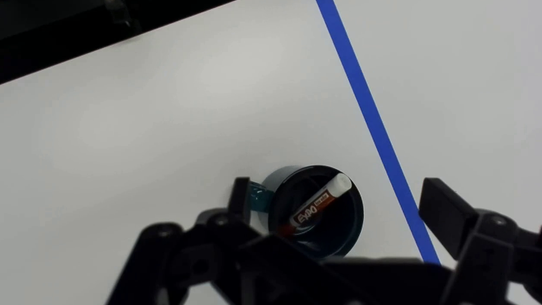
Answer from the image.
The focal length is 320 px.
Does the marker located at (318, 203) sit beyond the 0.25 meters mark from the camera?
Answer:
yes
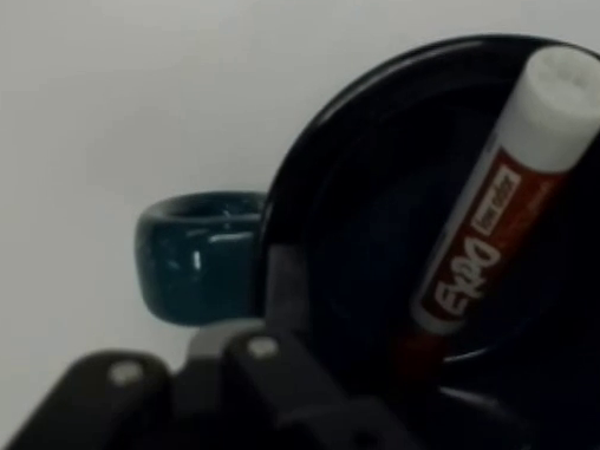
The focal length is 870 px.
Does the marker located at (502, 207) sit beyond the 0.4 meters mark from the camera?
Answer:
no
